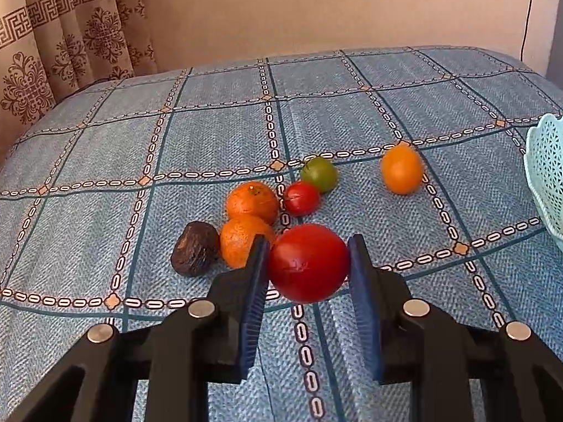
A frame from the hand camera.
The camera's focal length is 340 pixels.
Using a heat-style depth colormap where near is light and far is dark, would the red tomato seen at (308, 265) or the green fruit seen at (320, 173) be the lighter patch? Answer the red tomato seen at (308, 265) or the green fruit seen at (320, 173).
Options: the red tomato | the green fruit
the red tomato
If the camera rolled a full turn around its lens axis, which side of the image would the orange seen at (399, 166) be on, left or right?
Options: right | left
right
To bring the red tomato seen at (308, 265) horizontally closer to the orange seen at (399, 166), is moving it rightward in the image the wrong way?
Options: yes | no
no
